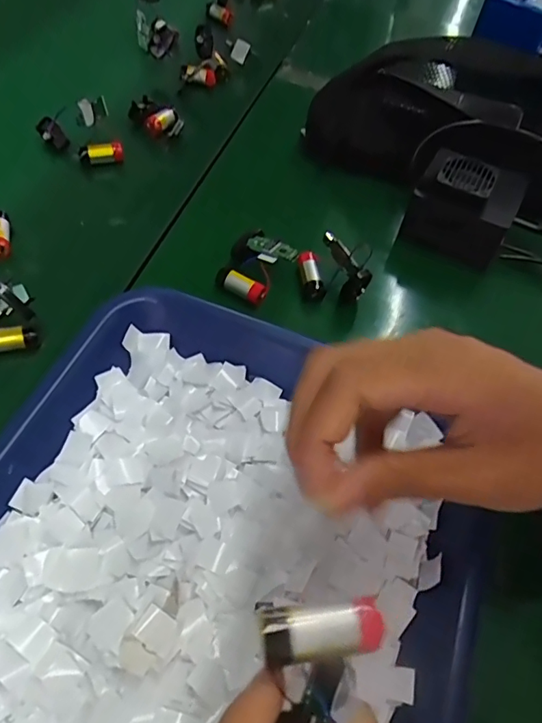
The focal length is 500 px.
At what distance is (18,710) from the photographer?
0.21 metres

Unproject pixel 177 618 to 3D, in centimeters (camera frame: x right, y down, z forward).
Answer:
(-4.4, 12.1, 23.7)

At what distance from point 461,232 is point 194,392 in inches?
9.53

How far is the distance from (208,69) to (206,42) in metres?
0.03

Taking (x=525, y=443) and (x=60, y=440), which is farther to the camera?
(x=60, y=440)

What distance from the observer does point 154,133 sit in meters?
0.47

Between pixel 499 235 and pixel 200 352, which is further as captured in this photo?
pixel 499 235

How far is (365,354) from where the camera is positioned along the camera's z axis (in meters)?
0.19

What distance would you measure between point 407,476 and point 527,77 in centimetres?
40.8

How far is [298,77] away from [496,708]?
0.59 meters

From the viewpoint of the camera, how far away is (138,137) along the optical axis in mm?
482

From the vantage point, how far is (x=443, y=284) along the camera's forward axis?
444mm

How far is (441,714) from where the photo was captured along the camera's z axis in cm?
23.4

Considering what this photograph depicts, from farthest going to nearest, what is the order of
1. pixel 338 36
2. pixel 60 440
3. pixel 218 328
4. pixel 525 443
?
pixel 338 36 → pixel 218 328 → pixel 60 440 → pixel 525 443

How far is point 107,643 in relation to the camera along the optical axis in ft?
0.75

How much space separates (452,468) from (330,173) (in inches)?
14.83

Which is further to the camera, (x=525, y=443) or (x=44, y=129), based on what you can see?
(x=44, y=129)

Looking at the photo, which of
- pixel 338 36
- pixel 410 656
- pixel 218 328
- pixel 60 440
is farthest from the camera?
pixel 338 36

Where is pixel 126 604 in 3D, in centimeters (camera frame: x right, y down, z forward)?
(-6.9, 11.6, 24.0)

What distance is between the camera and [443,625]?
0.25m

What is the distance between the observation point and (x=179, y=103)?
1.769 ft

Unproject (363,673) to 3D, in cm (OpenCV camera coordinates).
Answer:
(4.1, 13.8, 22.2)

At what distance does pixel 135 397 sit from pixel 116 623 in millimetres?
122
